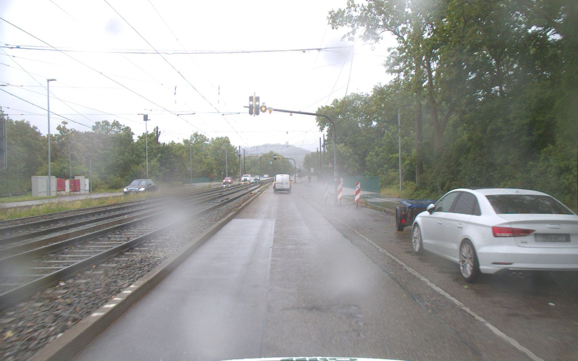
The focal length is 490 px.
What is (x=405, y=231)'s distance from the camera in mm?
13758

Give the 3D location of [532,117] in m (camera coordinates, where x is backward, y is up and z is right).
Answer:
(-16.44, 1.94, 8.09)

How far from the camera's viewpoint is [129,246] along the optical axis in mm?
10358

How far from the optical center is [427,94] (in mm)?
24605

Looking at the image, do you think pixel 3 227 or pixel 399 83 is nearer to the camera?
pixel 3 227

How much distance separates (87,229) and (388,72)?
1757cm

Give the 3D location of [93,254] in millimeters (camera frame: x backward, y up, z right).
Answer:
(-9798, -1474, -4035)

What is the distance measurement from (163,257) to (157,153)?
68062mm

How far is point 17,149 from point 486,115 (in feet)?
234

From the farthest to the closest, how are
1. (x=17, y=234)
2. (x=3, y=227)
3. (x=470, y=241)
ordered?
1. (x=3, y=227)
2. (x=17, y=234)
3. (x=470, y=241)

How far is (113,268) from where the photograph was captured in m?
8.14

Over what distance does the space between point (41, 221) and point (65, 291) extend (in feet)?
40.7

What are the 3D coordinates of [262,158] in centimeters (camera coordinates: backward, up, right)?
(-3128, 120, -204)

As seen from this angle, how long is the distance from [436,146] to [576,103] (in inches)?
524

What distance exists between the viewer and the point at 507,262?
6.68 metres

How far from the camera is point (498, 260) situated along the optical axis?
6.77 metres

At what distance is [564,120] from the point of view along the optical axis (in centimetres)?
1472

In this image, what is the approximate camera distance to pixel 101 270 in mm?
8044

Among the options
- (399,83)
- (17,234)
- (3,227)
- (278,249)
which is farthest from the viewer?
(399,83)

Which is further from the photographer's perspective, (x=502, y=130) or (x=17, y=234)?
(x=502, y=130)

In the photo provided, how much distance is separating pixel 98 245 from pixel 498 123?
1509 cm

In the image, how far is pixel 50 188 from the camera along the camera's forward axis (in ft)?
131

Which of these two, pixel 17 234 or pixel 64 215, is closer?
pixel 17 234
